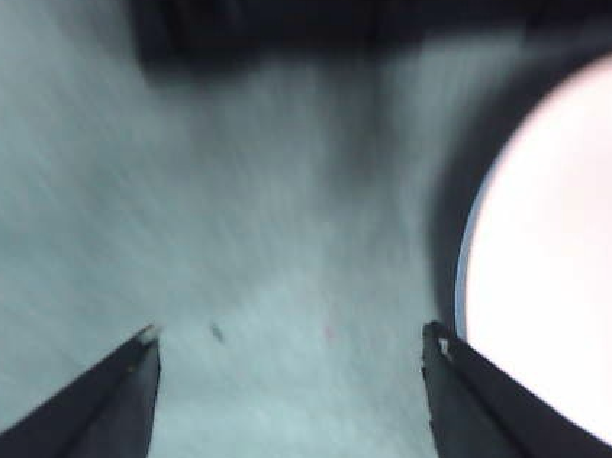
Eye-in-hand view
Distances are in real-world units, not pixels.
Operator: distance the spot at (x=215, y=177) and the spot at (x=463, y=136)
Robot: around 10.5 centimetres
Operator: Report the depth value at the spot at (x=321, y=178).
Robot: around 26.3 centimetres
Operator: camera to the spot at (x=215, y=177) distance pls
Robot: around 25.6 centimetres
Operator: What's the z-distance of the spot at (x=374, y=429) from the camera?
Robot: around 26.3 centimetres
